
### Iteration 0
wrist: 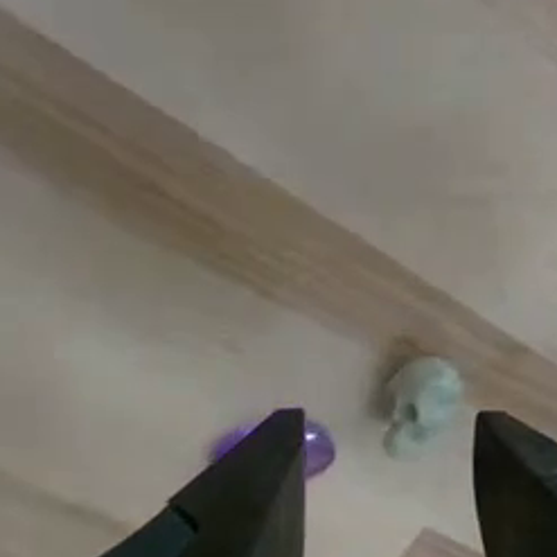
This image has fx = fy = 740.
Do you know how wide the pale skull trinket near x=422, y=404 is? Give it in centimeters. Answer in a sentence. I'd say 1.4 centimeters.

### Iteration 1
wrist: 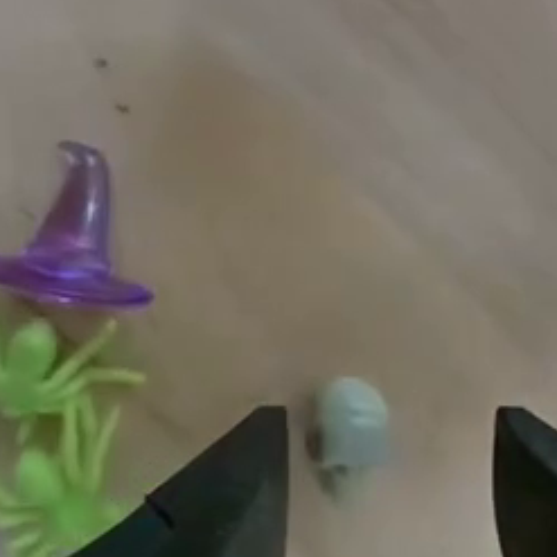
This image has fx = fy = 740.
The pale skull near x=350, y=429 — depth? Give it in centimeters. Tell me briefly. Around 11.7 centimeters.
